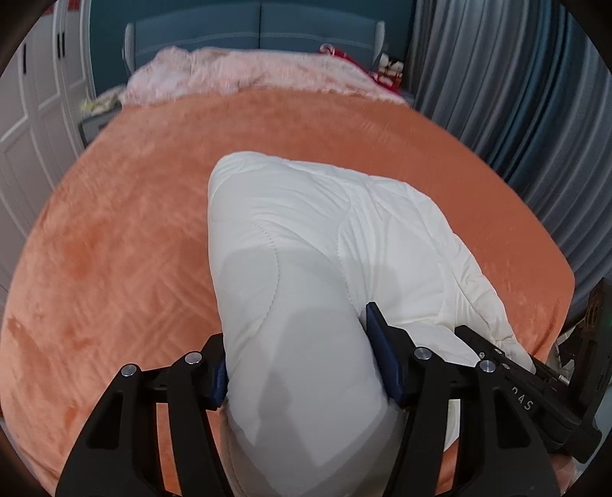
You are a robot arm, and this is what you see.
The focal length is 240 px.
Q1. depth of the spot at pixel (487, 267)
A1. 14.9 in

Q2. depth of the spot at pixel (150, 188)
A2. 16.9 in

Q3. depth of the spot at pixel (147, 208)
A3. 15.3 in

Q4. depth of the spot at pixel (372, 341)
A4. 3.6 in

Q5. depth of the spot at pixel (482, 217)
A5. 19.6 in

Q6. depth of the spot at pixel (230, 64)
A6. 37.8 in

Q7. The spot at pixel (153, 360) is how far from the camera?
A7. 8.6 in

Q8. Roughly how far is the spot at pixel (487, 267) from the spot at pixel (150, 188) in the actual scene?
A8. 29.4 in

